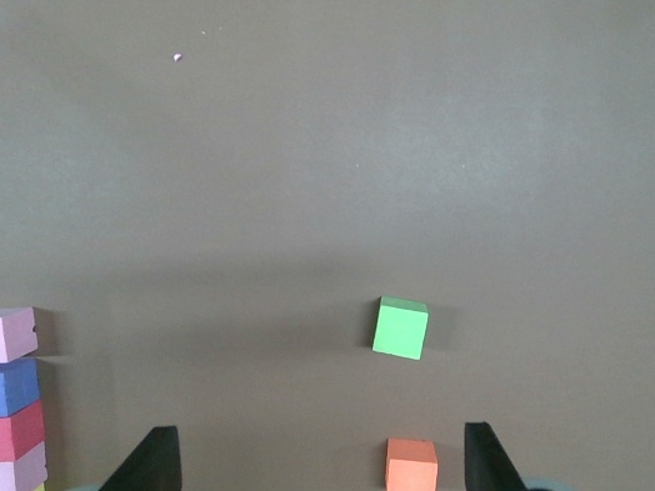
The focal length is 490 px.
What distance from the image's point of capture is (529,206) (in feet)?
2.03

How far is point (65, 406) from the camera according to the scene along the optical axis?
2.292 feet

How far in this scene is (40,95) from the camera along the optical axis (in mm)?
657

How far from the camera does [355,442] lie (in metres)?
0.67

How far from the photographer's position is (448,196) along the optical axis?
0.62 metres

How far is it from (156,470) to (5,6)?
730 millimetres

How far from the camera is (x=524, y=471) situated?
2.137 ft

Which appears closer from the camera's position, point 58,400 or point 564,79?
point 564,79

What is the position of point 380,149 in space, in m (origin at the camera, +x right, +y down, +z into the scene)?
(0.069, -0.125, 0.627)

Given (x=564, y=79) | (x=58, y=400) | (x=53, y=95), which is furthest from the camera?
(x=58, y=400)

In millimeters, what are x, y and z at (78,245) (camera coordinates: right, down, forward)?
(-337, 0, 673)

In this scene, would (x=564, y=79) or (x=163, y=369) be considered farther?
(x=163, y=369)

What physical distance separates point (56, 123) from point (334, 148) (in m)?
0.37

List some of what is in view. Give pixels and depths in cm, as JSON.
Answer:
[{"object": "loose orange block", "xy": [411, 470], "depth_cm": 60.9}, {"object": "green cube", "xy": [400, 329], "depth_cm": 59.3}]

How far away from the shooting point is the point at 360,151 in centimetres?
62.9

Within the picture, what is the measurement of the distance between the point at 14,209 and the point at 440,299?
58.8 centimetres

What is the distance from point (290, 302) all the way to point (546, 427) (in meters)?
0.39

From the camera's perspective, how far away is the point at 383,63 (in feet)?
2.02
